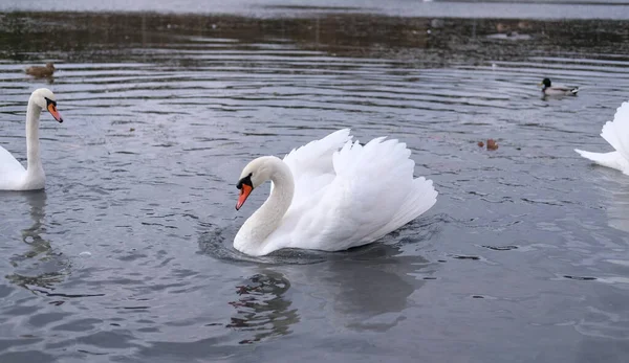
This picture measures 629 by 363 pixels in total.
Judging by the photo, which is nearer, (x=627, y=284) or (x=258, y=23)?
(x=627, y=284)

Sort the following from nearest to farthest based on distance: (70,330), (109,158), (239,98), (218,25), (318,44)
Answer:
(70,330)
(109,158)
(239,98)
(318,44)
(218,25)

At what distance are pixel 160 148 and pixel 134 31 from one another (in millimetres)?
23451

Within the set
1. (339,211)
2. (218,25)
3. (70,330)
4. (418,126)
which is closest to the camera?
(70,330)

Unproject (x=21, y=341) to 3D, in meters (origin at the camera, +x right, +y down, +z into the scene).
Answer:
(-2.21, 1.21, 6.59)

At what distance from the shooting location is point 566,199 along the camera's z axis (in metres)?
10.8

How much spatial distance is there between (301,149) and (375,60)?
1724cm

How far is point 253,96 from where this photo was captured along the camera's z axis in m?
18.5

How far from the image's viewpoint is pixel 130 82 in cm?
2033

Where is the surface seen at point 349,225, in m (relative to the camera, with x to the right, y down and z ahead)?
(0.34, 0.42, 8.43)

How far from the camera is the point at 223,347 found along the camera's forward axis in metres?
6.60

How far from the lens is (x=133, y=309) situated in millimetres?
7223

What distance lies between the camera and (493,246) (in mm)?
9008

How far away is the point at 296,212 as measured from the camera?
9000 mm

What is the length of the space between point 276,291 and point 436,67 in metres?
18.0

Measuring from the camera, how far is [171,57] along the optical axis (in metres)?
26.2

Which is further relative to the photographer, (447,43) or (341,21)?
(341,21)

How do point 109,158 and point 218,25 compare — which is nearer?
point 109,158

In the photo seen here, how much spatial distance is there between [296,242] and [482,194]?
3.26 m

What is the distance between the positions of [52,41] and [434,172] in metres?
21.8

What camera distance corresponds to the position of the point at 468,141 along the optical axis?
46.3 ft

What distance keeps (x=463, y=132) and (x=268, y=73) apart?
865cm

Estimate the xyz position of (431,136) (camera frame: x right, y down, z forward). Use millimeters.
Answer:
(1934, -746, 14484)
